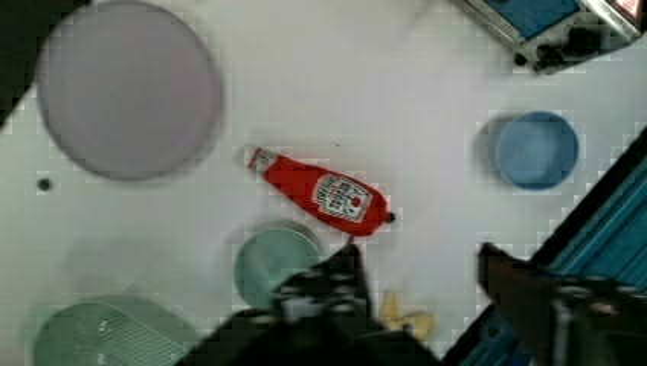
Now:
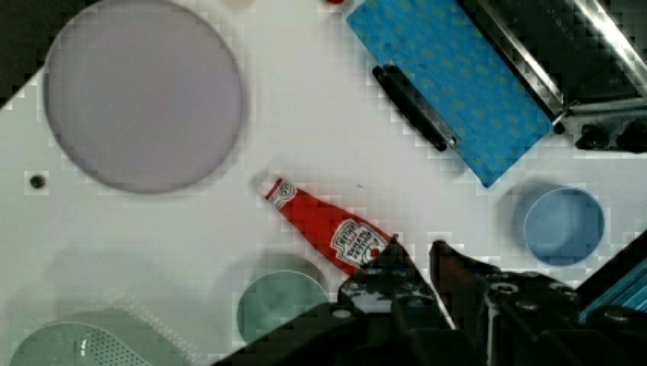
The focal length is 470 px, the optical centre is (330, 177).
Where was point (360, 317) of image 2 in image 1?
on the gripper
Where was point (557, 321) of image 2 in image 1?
on the gripper
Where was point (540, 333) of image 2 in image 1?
on the gripper
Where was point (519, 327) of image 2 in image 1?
on the gripper
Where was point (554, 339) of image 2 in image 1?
on the gripper
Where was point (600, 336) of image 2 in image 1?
on the gripper
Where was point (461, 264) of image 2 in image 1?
on the gripper
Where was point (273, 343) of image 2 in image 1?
on the gripper
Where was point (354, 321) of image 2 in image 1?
on the gripper
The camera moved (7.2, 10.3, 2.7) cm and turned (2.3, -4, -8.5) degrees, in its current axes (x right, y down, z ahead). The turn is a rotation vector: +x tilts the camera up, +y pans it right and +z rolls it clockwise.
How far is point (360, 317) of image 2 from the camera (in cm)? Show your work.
Match in image 1: it moves with the camera, so can't triangulate
Depth by eye ≈ 10.7 cm
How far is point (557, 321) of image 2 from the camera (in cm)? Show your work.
Match in image 1: it moves with the camera, so can't triangulate
Depth by eye ≈ 10.8 cm
